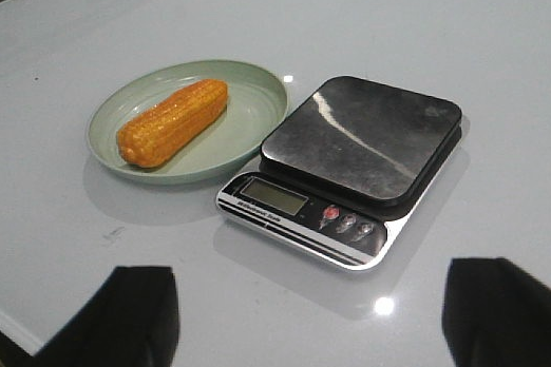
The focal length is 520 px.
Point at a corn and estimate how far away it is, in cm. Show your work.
Position in the image: (150, 139)
Endpoints: (161, 101), (188, 142)
Span in the image = √((188 − 161)² + (142 − 101)²) = 49 px
Actual span ≈ 4.5 cm
Depth = focal length × actual span ÷ span in the image = 520 × 4.5 ÷ 49 = 47.8 cm
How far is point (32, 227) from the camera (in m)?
0.448
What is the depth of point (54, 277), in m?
0.402
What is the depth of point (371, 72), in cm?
59.0
